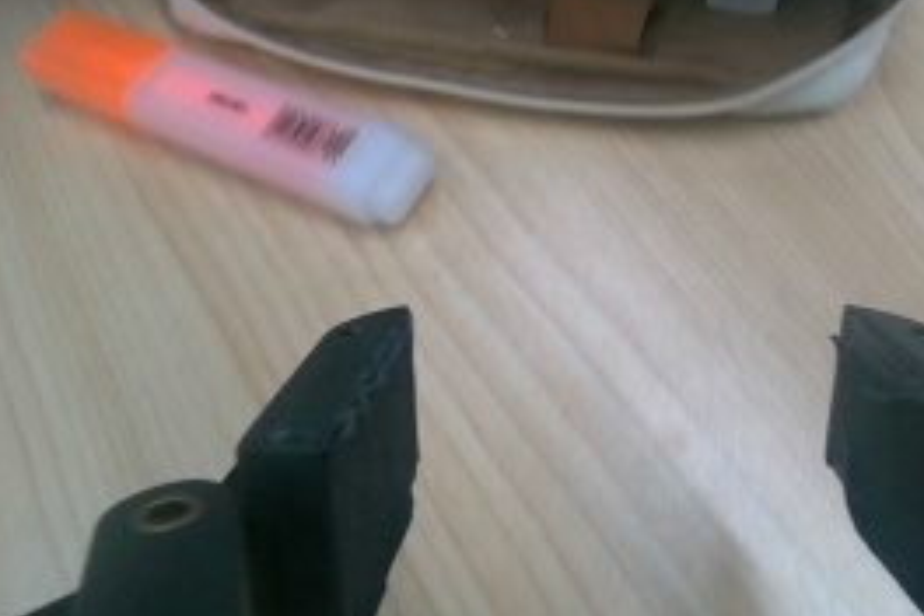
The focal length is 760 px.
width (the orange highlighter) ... 24 mm.
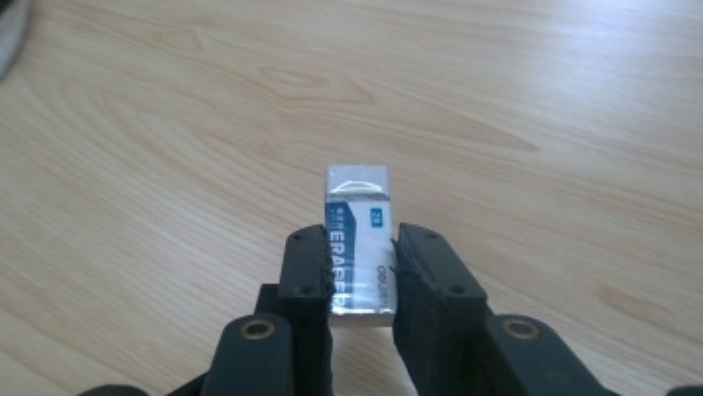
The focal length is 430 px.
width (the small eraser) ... 13 mm.
